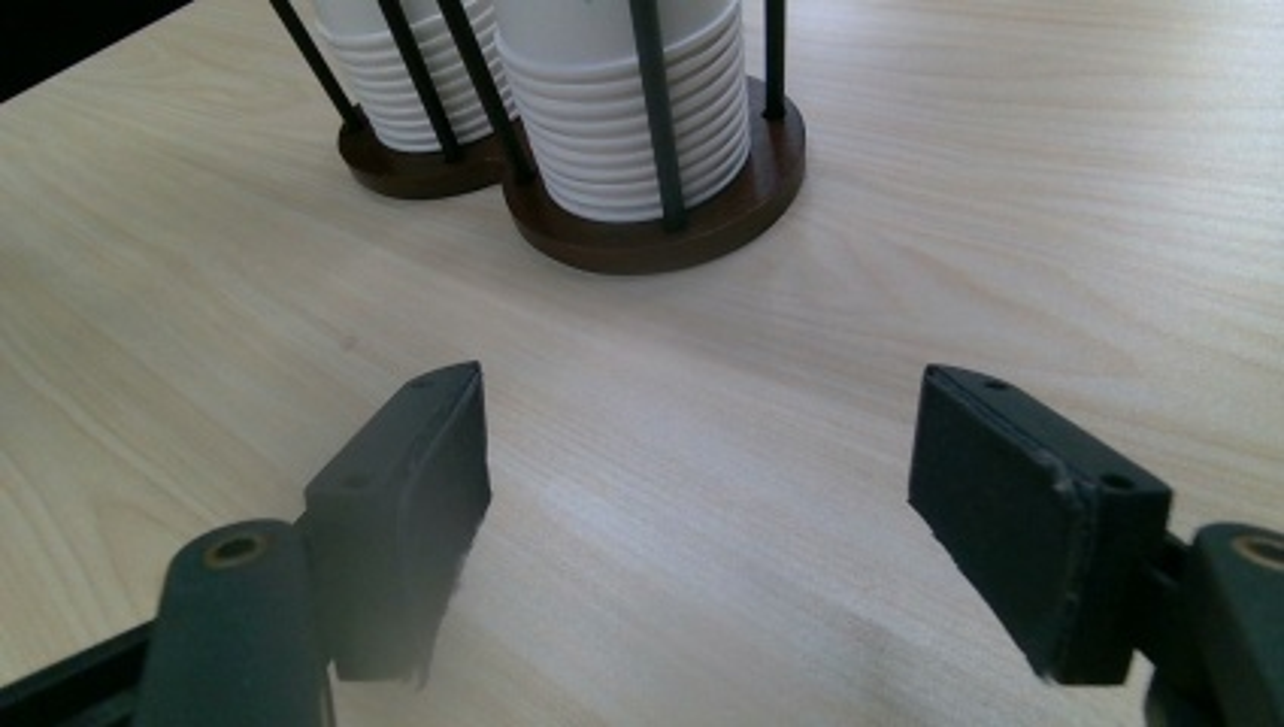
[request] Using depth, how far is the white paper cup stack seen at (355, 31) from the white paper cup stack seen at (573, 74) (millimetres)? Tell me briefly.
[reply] Estimated: 103 mm.
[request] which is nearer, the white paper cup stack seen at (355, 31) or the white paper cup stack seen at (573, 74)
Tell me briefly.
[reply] the white paper cup stack seen at (573, 74)
